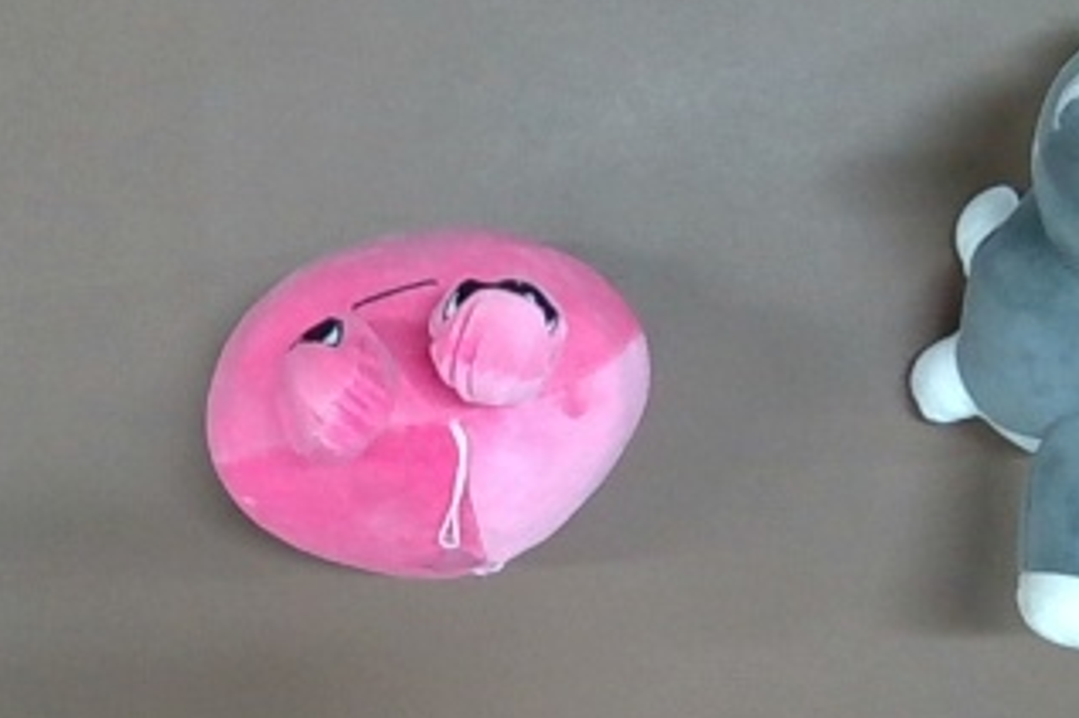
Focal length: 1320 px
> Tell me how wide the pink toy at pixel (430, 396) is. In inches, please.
7.1 inches.
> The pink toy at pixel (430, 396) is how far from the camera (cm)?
49.4 centimetres.
